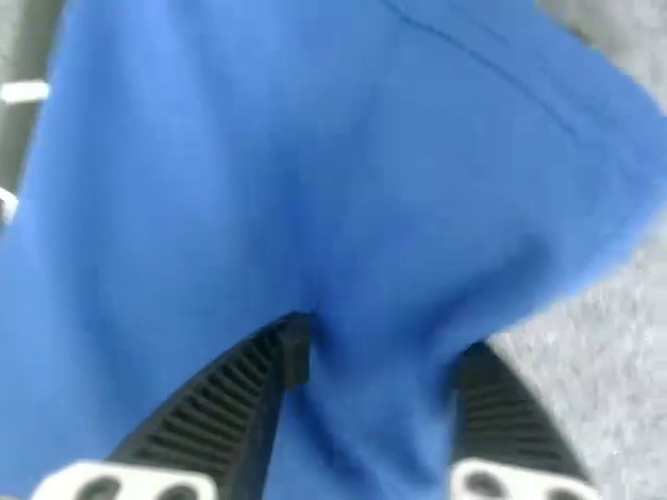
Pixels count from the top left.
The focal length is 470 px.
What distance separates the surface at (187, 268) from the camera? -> 13.6 cm
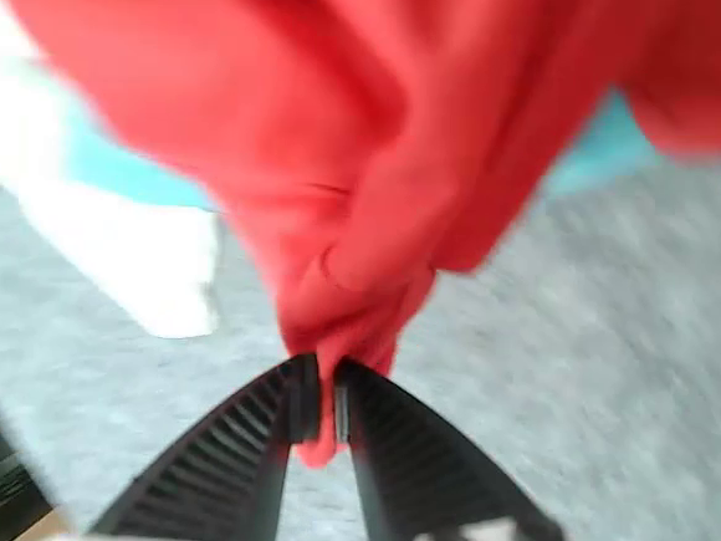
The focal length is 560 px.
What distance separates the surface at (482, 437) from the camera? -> 23.0 cm
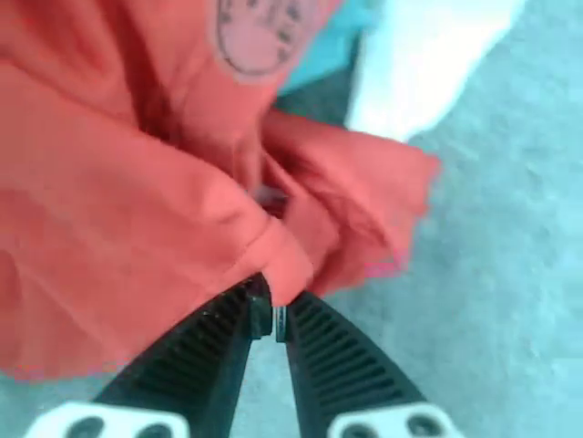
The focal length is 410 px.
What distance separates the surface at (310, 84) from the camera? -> 16.2 cm
